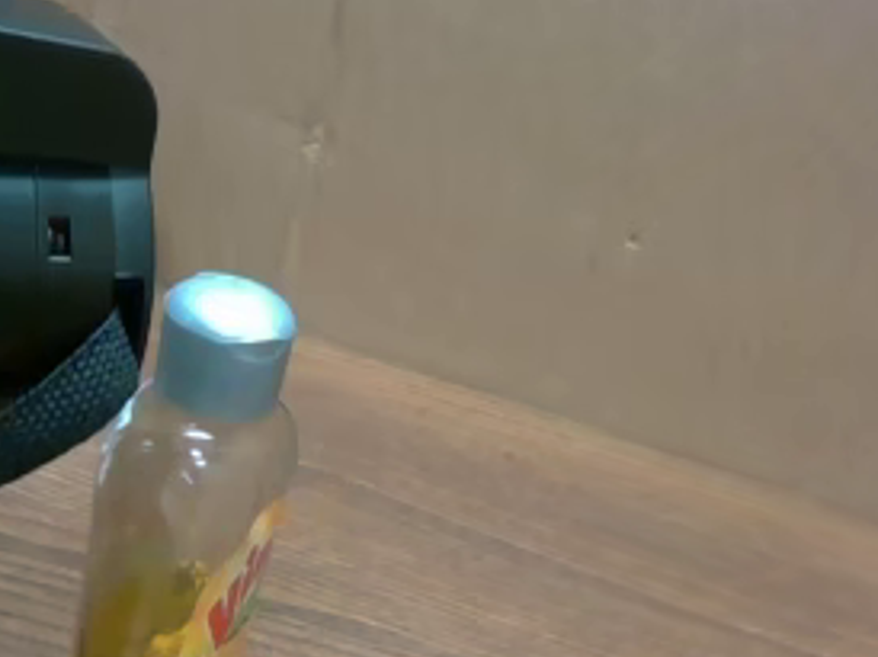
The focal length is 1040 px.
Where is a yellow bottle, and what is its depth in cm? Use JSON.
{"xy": [200, 443], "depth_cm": 24.0}
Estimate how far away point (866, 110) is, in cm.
53.9
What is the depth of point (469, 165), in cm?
59.5
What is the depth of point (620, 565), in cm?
50.1
